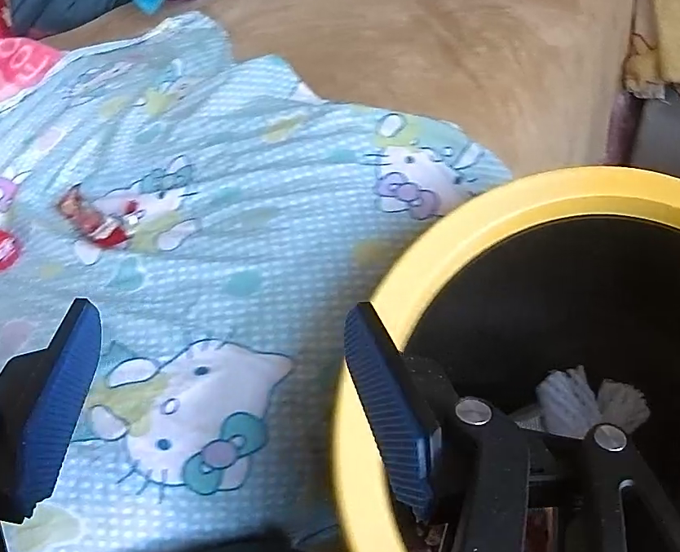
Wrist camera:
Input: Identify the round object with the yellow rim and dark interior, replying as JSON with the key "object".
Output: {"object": "bin"}
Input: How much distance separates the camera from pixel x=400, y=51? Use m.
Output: 0.442 m
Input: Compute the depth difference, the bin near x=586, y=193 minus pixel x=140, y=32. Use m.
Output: -0.379 m
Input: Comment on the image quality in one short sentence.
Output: The image is somewhat soft and lacks fine detail, though the main things are easy to see.
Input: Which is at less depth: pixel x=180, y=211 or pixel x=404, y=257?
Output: pixel x=404, y=257
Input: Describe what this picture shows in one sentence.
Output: A gripper with two blue-padded fingers is held over a light blue checked cloth printed with cartoon cats, next to a round container with a yellow rim and a dark interior, with a small red and brown item lying on the cloth.
